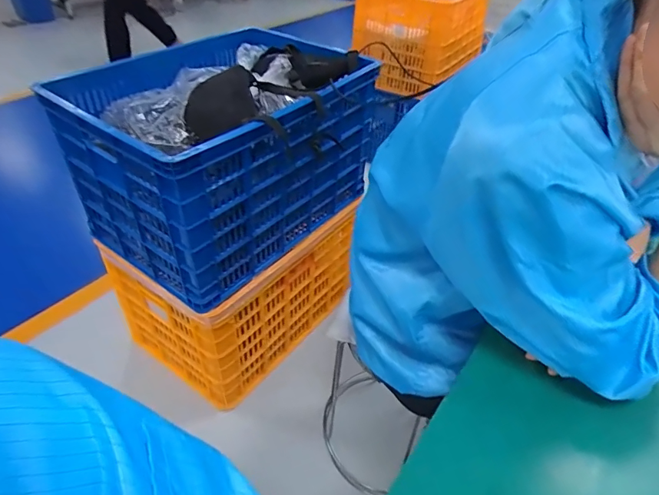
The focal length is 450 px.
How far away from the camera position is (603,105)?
15.20 inches

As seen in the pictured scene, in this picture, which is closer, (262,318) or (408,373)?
(408,373)

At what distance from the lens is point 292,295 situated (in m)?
1.26

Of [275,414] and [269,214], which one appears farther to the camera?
[275,414]

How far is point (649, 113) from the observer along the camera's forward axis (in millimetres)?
363

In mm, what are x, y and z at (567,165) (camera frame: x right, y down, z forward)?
(190, -65, 358)

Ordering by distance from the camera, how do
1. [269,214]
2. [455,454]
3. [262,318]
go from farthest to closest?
[262,318] → [269,214] → [455,454]

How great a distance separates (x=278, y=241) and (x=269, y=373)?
1.445 feet

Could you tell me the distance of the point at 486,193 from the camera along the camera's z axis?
0.40 m

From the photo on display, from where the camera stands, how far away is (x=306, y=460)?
3.912ft

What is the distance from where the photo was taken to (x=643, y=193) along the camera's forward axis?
64.7 cm

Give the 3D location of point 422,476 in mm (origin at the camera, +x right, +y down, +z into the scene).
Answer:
(89, 221, 431)

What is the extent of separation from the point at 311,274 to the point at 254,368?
1.004 ft

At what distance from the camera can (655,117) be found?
0.36 meters

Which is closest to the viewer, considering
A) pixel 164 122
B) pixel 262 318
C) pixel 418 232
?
pixel 418 232

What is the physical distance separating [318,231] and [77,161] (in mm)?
594

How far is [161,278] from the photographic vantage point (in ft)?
3.36

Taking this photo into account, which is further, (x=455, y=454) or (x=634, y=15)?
(x=455, y=454)

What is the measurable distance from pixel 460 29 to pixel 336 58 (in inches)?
40.76

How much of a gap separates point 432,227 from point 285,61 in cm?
69.6

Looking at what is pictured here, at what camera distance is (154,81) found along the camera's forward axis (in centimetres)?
101.4

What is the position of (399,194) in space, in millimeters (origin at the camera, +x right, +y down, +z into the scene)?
(83, -64, 533)

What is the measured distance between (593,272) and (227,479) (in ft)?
1.15
